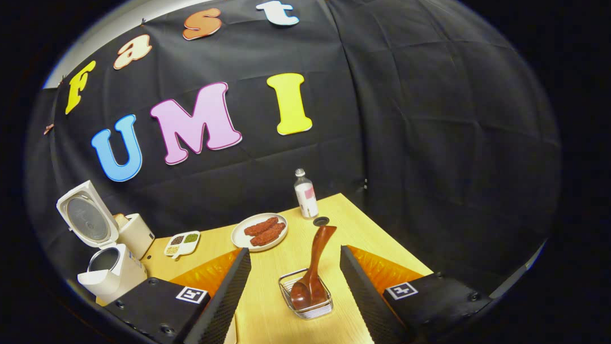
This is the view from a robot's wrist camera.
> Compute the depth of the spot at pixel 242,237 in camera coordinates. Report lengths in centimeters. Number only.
55.2
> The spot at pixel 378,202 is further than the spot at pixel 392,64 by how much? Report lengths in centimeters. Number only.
32.6
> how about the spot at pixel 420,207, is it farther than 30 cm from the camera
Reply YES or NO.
YES
